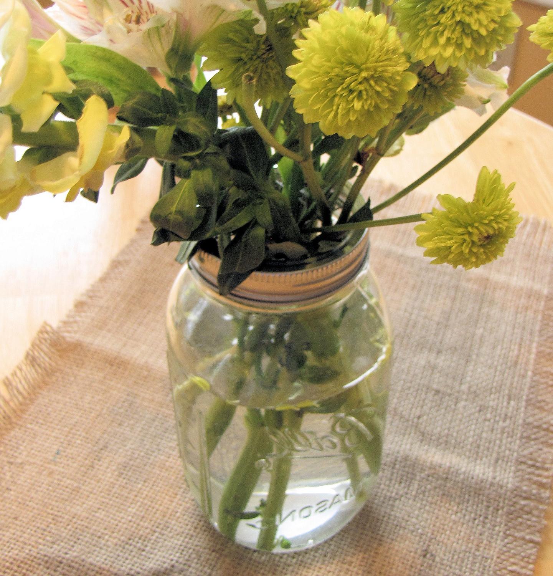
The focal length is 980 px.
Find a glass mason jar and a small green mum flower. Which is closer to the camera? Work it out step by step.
Glass mason jar: at (282, 394), depth ≈ 47.0 cm
Small green mum flower: at (350, 73), depth ≈ 31.1 cm
Comparison: 31.1 < 47.0
Answer: small green mum flower
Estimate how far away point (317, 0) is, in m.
0.344
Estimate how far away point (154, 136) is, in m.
0.353
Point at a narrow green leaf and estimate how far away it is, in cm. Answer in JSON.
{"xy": [108, 71], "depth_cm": 37.7}
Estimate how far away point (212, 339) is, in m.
0.488
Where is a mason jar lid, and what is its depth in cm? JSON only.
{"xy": [291, 275], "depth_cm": 42.0}
